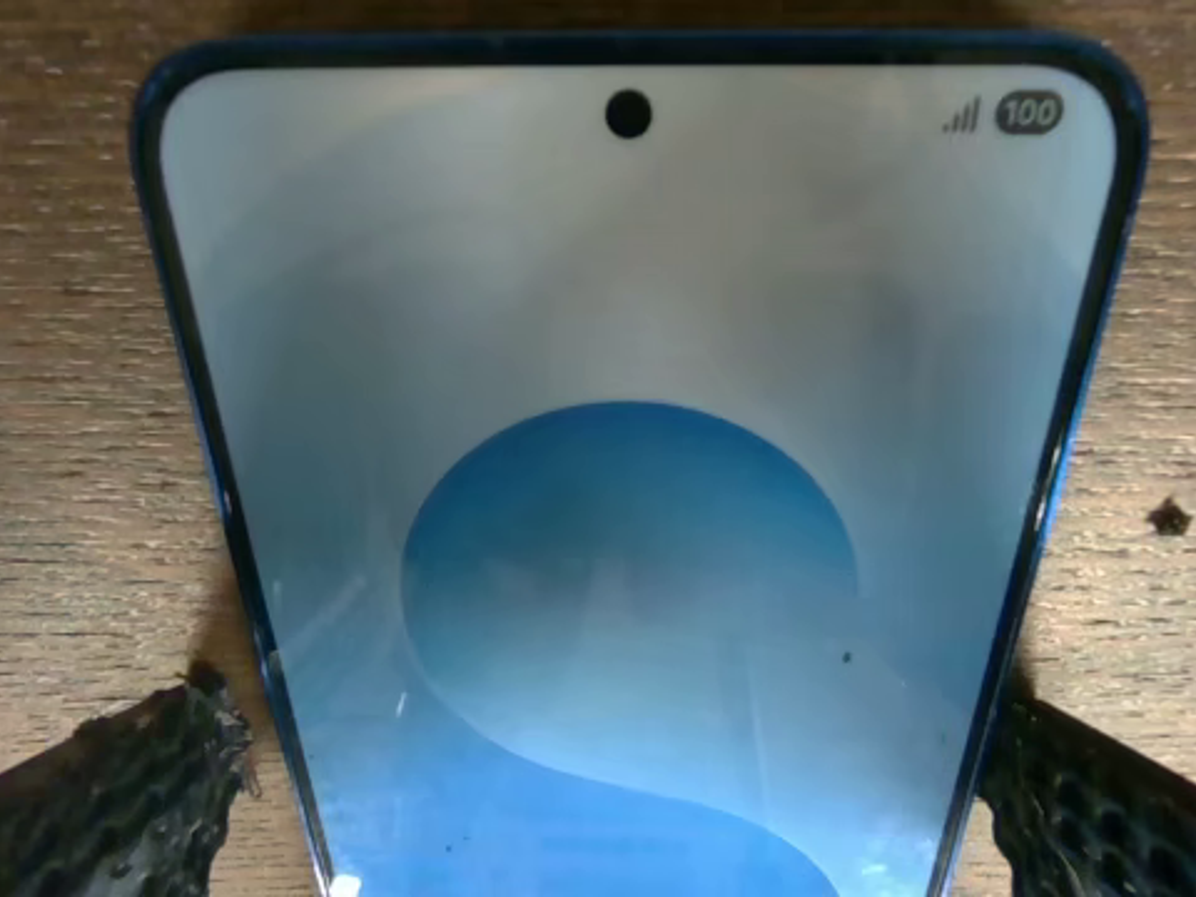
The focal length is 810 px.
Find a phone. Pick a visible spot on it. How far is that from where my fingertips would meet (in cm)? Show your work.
Where the fingertips would meet: at (616, 736), depth: about 9.5 cm
Phone: at (636, 297), depth: about 6.7 cm
Ahead = object depth - fingertip depth = 6.7 - 9.5 = -2.8 cm
Right of the fingertips: about 0.2 cm
Down from the fingertips: about -4.6 cm
Total distance = sqrt(ahead^2 + right^2 + down^2) = sqrt((-2.8)^2 + 0.2^2 + (-4.6)^2) = 5.4 cm
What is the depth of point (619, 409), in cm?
7.2
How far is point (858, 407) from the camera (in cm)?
7.1
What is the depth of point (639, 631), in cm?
8.2
